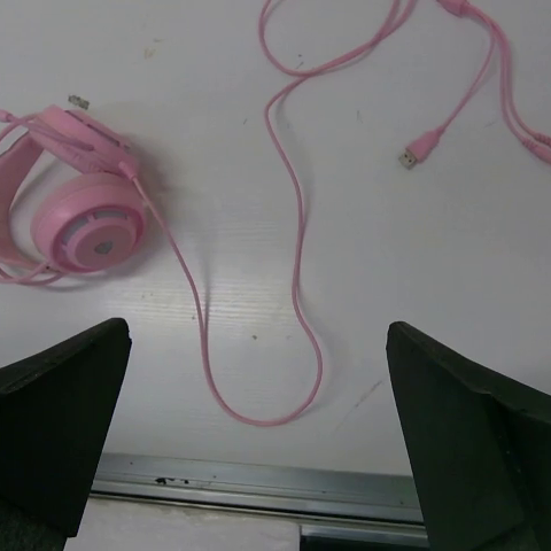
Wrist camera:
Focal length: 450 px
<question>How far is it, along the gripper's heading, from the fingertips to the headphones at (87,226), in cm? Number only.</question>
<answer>20.3</answer>
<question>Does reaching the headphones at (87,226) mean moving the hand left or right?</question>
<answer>left</answer>
